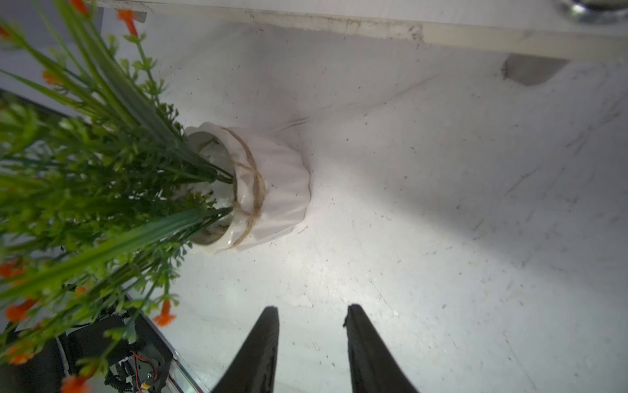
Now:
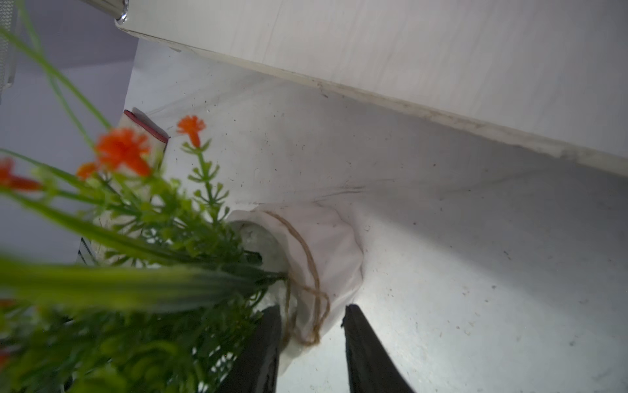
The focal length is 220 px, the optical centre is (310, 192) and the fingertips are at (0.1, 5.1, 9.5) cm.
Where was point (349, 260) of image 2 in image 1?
[292, 171]
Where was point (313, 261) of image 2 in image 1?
[251, 156]
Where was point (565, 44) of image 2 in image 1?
out of view
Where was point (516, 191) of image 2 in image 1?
[417, 96]
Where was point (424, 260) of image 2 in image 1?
[355, 168]
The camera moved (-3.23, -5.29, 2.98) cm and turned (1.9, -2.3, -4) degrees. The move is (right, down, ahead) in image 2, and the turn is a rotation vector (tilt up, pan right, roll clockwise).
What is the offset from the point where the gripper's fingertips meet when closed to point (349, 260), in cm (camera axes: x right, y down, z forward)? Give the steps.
In image 1: (292, 171)
Lens distortion: small, but non-square pixels can throw off triangulation
Depth by eye ≈ 14.6 cm
Right of the camera ≈ 2.6 cm
Down from the camera ≈ 4.2 cm
Offset = (right, down, depth) - fingertips = (2.6, 4.2, 14.6) - (0.1, 5.1, 9.5) = (2.5, -0.9, 5.1) cm
Between the fingers? no
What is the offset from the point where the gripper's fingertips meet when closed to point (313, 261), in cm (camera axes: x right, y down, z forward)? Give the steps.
In image 1: (251, 156)
Lens distortion: small, but non-square pixels can throw off triangulation
Depth by eye ≈ 11.5 cm
Right of the camera ≈ 0.2 cm
Down from the camera ≈ 3.4 cm
Offset = (right, down, depth) - fingertips = (0.2, 3.4, 11.5) - (0.1, 5.1, 9.5) = (0.1, -1.7, 2.0) cm
Between the fingers? no
